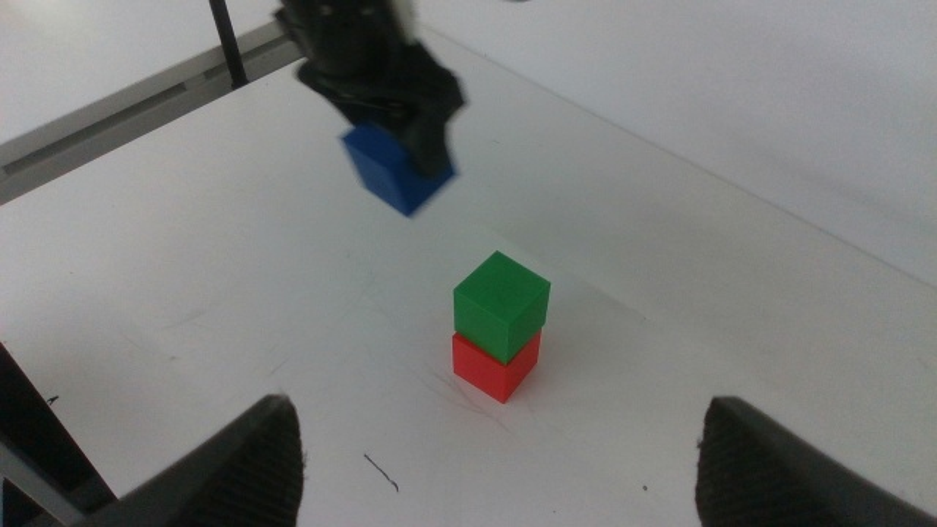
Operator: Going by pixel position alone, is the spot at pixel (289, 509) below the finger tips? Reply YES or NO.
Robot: YES
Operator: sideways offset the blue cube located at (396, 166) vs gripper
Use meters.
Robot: 0.052 m left
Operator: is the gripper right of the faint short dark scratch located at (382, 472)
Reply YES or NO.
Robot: YES
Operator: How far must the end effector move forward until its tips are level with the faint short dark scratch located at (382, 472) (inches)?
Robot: about 11.9 in
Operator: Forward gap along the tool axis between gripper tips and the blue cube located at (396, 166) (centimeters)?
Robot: about 29.2 cm
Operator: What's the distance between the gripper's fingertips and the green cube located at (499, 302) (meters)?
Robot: about 0.338 m
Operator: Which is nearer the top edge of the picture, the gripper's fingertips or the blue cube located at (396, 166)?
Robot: the blue cube located at (396, 166)
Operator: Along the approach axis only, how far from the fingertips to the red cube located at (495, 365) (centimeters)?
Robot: about 32.9 cm
